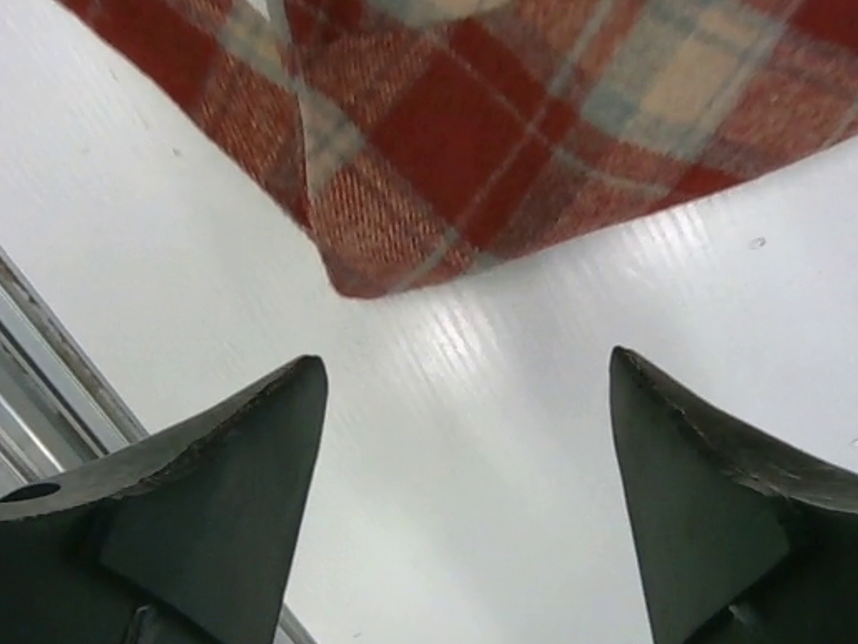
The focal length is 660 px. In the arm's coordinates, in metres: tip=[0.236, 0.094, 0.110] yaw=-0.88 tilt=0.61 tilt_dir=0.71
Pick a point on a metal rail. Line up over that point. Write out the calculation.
Metal rail: at (22, 376)
Going straight down, the gripper lands at: (478, 273)
Offset right in the picture ≈ -0.177 m
Offset up in the picture ≈ -0.041 m
Picture right, in the arm's axes = (cos(yaw), sin(yaw)) = (cos(-0.88), sin(-0.88)) = (0.637, -0.771)
Picture up, in the arm's axes = (-sin(yaw), cos(yaw)) = (0.771, 0.637)
Move = offset right · picture right + offset up · picture up = -0.177 · (0.637, -0.771) + (-0.041) · (0.771, 0.637) = (-0.144, 0.110) m
Target = tip + move = (0.236, 0.094) + (-0.144, 0.110) = (0.092, 0.204) m
Length of the move = √((-0.144)² + 0.110²) = 0.181 m
Lined up before the move (within 0.02 m)? 0.181 ≥ 0.02, so no
